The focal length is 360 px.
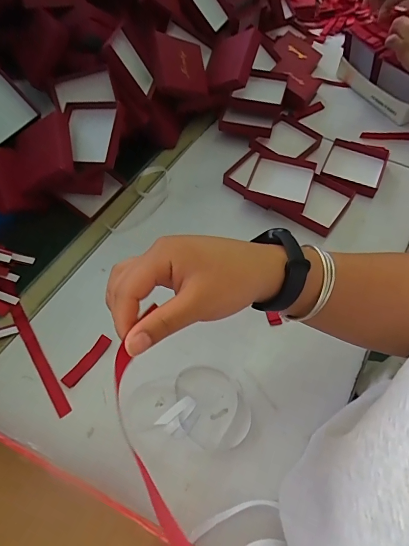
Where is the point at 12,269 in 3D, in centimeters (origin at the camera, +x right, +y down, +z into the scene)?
(-27.9, -0.5, 52.8)

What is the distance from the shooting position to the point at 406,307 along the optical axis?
302mm

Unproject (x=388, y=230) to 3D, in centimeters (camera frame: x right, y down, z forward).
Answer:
(28.7, -6.7, 56.8)

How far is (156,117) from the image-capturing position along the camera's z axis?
0.598m

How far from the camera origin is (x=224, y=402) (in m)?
0.428

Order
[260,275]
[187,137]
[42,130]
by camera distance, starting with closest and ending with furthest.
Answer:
[260,275]
[42,130]
[187,137]

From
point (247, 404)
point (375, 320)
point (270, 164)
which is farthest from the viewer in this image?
point (270, 164)

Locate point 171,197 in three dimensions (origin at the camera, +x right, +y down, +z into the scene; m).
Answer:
(-0.054, -0.124, 0.596)

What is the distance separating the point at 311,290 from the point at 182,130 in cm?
48.8

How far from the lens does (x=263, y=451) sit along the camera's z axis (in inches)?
15.61

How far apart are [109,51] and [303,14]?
1.997 ft

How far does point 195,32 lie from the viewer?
65.1 centimetres

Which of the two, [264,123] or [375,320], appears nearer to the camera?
[375,320]

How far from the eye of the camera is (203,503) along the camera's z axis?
37.0 cm

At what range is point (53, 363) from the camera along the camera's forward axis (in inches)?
17.65

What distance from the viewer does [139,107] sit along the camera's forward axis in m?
0.563

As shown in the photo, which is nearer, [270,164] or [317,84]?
[270,164]

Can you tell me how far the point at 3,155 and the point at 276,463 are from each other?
526 millimetres

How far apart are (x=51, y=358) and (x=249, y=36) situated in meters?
0.568

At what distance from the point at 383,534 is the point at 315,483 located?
0.073 meters

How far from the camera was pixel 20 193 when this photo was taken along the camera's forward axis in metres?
0.520

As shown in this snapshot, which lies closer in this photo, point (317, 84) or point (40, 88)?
point (40, 88)

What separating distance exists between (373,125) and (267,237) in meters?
0.527
